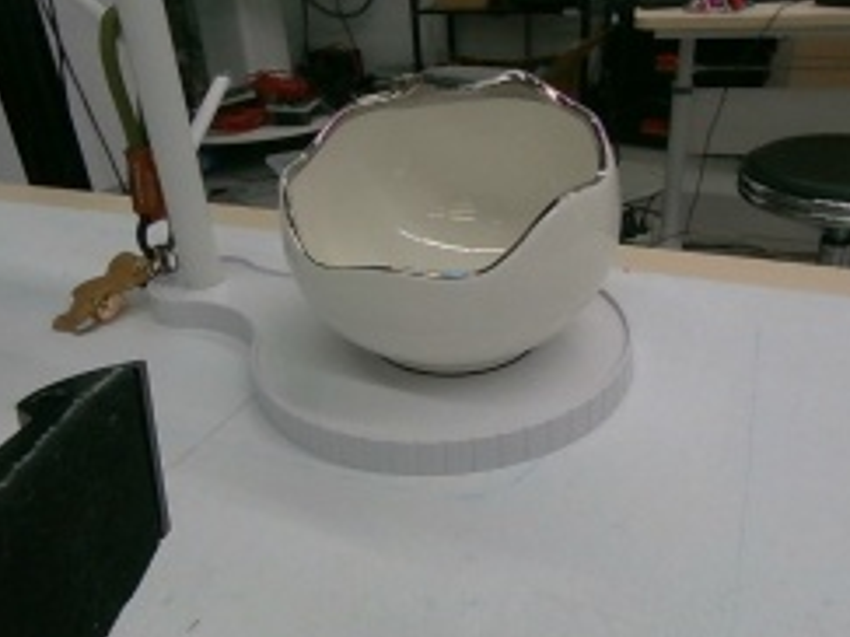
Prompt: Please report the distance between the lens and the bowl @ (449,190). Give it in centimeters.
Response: 33.4 centimeters.

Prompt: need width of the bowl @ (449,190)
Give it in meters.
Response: 0.120 meters.

